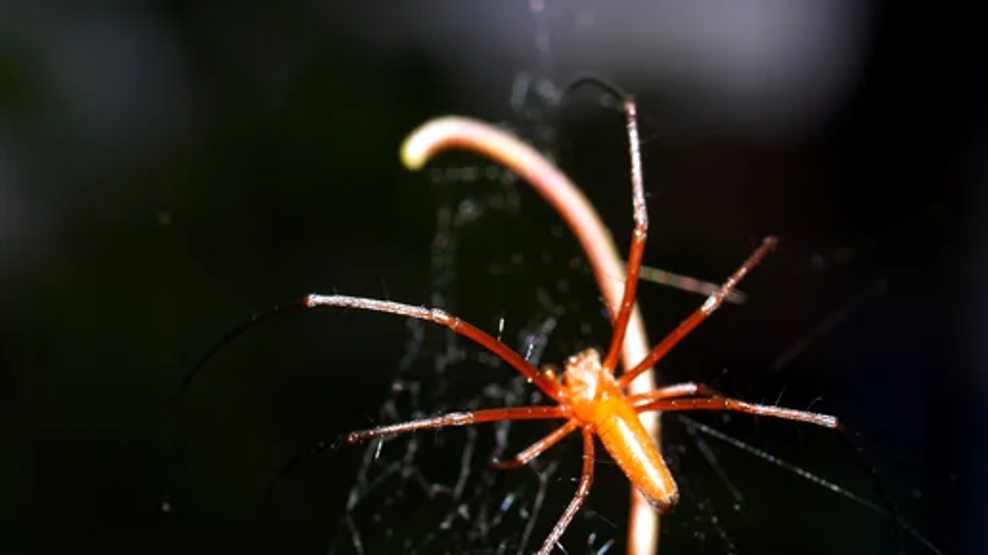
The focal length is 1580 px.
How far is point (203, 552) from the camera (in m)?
0.231
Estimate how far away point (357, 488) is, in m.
0.230
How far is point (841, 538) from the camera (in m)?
0.217
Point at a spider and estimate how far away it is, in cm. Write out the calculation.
Location: (592, 379)
Endpoints: (343, 437), (833, 418)
Size in the image = √((833 − 343)² + (437 − 418)²) = 490 px
Actual size ≈ 5.5 cm
Distance = focal length × actual size ÷ size in the image = 1580 × 5.5 ÷ 490 = 17.7 cm
